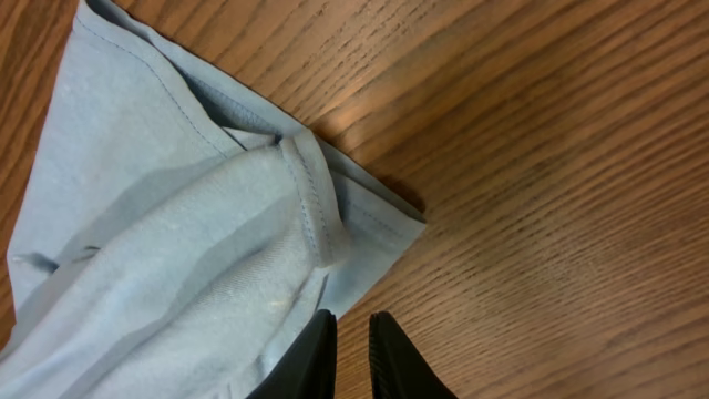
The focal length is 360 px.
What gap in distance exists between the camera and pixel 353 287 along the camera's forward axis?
0.17 m

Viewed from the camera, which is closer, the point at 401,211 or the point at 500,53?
the point at 500,53

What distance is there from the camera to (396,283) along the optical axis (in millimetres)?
180

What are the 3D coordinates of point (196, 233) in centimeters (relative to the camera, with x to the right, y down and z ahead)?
(-7.4, 1.7, 17.1)

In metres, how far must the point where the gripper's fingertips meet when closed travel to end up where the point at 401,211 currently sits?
0.07

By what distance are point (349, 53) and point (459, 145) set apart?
59mm

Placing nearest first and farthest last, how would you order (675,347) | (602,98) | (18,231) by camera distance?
1. (602,98)
2. (675,347)
3. (18,231)

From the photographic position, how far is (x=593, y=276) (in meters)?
0.16

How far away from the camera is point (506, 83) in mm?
140

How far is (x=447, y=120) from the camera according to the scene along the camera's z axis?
5.83 inches

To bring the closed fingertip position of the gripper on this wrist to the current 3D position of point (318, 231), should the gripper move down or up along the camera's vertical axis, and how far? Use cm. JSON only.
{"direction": "up", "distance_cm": 2.1}

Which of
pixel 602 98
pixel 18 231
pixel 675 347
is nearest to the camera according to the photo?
pixel 602 98

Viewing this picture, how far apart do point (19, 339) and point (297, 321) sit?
0.18m

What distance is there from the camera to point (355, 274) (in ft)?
0.57

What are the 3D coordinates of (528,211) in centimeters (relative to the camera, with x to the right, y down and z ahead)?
(7.7, 0.6, 15.6)

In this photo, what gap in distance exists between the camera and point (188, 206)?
16.6cm

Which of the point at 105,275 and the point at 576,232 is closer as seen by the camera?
the point at 576,232

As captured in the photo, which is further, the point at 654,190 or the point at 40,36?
the point at 40,36

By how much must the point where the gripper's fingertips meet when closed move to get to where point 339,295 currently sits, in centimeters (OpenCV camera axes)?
(-0.6, 1.3, 8.2)

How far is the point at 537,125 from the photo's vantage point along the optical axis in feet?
0.47

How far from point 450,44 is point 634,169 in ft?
0.29

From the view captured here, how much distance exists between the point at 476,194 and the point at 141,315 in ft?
0.60

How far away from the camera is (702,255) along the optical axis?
15.0 cm

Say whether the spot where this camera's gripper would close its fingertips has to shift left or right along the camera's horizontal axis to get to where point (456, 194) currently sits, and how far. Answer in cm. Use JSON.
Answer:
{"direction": "right", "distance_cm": 4.7}

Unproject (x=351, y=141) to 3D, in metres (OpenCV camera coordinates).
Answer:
(0.000, -0.025, 0.158)

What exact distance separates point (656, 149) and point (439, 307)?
113 mm
